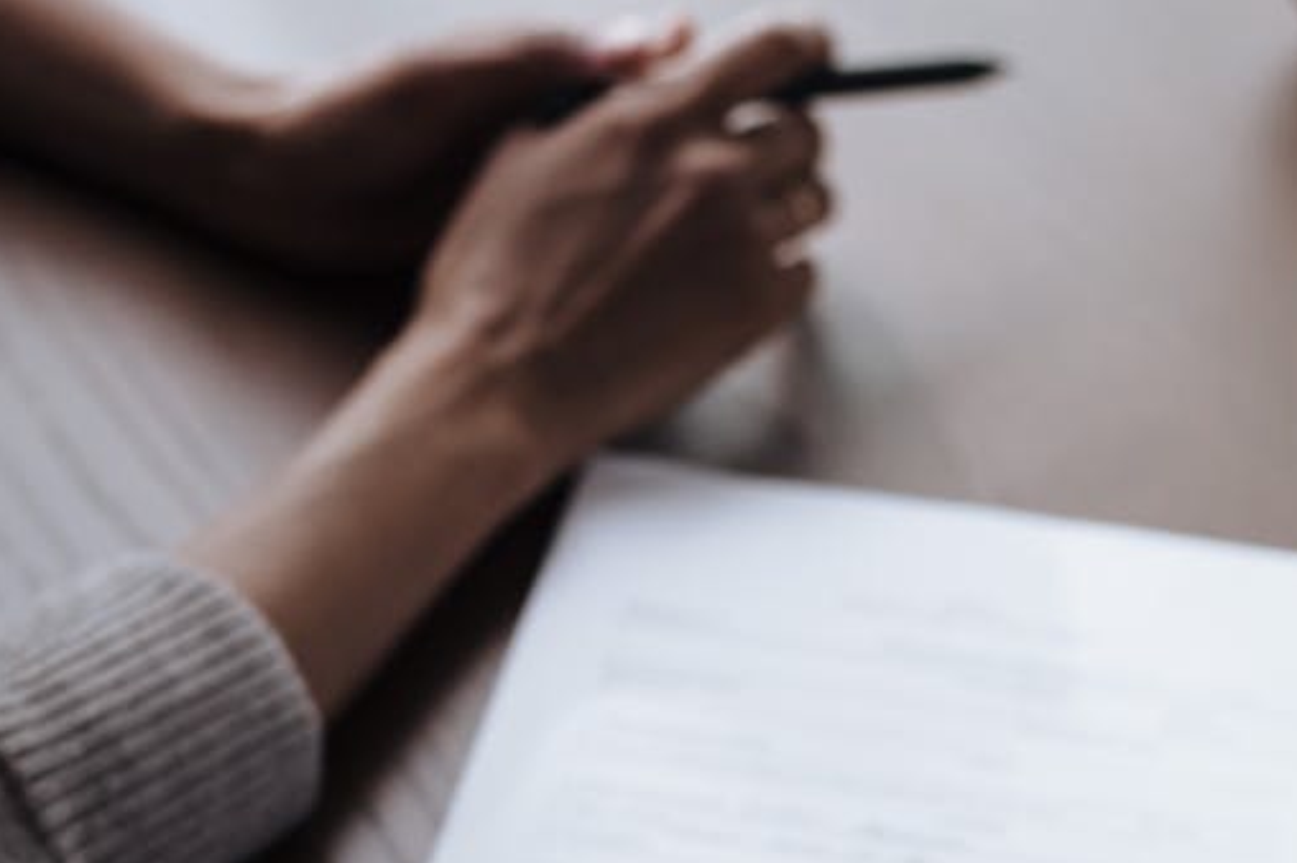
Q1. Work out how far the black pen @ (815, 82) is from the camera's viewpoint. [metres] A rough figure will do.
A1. 1.07 metres

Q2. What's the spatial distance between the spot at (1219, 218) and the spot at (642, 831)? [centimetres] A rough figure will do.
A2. 25 centimetres

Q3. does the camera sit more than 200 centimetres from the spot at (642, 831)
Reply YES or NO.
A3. NO

